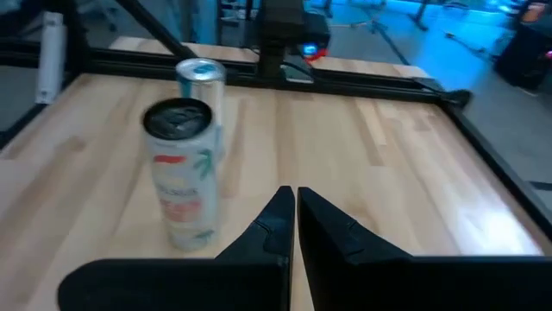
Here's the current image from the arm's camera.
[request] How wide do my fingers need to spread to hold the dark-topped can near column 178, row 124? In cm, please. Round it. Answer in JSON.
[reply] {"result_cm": 5}
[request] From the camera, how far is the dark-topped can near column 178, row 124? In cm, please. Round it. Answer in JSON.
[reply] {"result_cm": 21}
